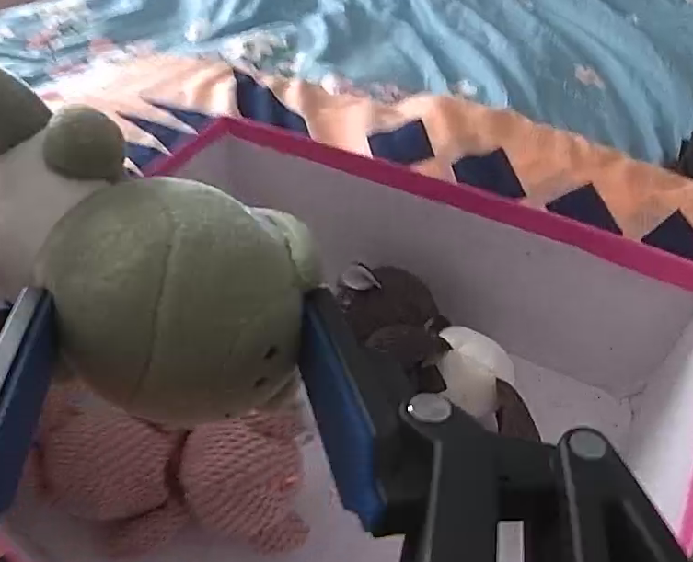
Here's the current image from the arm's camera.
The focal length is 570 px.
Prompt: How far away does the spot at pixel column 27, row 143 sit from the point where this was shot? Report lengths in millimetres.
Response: 120 mm

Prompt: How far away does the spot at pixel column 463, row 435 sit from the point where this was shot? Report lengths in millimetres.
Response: 80 mm

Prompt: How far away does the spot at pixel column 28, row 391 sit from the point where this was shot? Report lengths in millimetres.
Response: 82 mm

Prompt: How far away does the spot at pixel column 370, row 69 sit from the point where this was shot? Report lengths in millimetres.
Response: 780 mm

